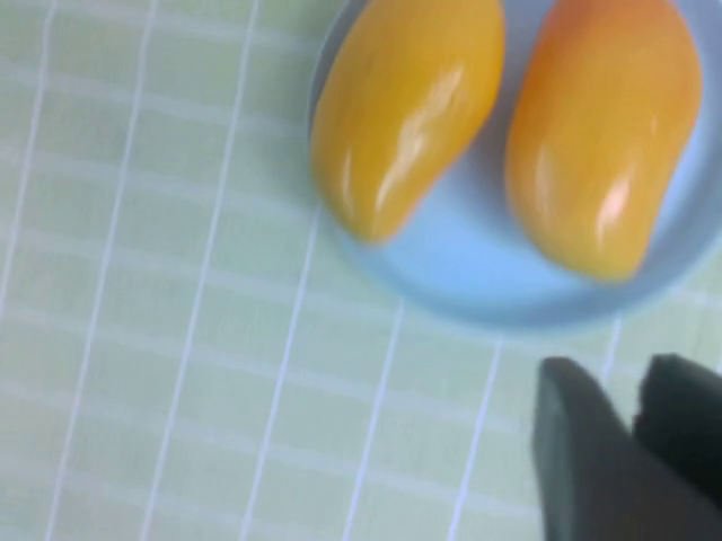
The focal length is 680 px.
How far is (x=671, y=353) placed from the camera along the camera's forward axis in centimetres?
31.1

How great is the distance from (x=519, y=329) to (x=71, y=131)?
0.237m

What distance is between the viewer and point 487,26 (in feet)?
0.857

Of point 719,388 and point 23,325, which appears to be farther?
point 23,325

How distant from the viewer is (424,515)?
32.6cm

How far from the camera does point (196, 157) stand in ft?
1.090

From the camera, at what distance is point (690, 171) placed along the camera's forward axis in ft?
0.985

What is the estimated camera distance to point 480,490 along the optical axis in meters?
0.323

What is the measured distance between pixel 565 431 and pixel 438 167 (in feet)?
0.642

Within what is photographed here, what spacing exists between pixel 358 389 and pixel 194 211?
4.62 inches

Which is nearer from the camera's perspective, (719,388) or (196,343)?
(719,388)

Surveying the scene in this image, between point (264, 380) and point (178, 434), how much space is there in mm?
51

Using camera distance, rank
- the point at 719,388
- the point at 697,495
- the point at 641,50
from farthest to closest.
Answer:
the point at 641,50, the point at 719,388, the point at 697,495

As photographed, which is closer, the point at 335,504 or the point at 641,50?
the point at 641,50

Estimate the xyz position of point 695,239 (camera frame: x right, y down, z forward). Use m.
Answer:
(0.150, -0.020, 0.307)

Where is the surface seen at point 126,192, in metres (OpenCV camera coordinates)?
(-0.113, -0.046, 0.337)

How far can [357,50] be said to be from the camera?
0.270 meters

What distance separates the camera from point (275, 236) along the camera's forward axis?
0.329 meters

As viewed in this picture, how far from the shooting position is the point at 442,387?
1.060 ft

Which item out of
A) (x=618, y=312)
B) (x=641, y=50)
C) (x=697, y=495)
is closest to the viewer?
(x=697, y=495)

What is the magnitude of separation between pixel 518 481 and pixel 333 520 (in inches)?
3.53

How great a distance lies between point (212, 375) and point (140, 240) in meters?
0.075

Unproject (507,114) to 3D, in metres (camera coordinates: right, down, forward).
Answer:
(0.067, -0.077, 0.311)
